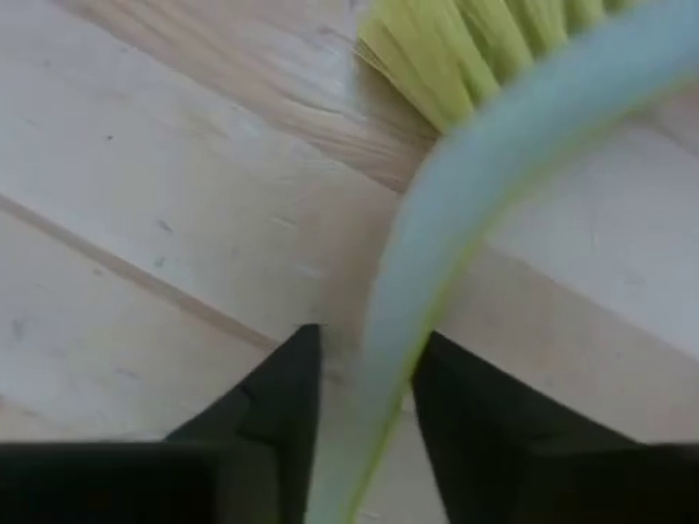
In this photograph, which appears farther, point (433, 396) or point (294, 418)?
point (433, 396)

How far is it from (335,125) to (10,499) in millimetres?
71

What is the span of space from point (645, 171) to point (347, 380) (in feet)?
0.230

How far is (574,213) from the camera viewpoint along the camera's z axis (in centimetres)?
9.3

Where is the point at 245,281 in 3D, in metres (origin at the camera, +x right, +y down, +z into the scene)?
(-0.019, 0.004, 0.086)

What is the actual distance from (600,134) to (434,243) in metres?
0.038

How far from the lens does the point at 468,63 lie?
0.087 m

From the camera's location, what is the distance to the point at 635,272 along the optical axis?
93mm

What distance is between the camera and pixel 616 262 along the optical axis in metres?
0.093

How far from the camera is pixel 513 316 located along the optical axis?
9.4 cm

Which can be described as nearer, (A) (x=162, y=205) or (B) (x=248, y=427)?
(B) (x=248, y=427)

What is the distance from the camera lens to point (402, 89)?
8.5 centimetres

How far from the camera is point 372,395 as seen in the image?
0.315ft

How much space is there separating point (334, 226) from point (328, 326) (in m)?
0.020

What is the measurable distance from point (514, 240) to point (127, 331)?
0.254ft

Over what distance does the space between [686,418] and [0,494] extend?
118mm

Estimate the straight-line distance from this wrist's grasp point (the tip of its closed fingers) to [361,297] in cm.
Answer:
2.2

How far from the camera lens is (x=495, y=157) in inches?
3.54

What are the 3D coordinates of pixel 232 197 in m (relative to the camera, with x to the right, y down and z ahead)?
(-0.021, -0.012, 0.084)

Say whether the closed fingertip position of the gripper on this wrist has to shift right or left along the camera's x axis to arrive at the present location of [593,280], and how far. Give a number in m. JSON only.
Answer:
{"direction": "right", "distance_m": 0.043}

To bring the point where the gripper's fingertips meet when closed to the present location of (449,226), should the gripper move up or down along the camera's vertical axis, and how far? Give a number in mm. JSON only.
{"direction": "up", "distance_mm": 26}

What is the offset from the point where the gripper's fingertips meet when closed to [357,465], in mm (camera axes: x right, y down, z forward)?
(-3, 24, -11)

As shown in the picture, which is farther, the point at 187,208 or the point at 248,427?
the point at 187,208

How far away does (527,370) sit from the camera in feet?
0.312

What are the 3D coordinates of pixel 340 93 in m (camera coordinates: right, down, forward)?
(-0.002, -0.030, 0.085)
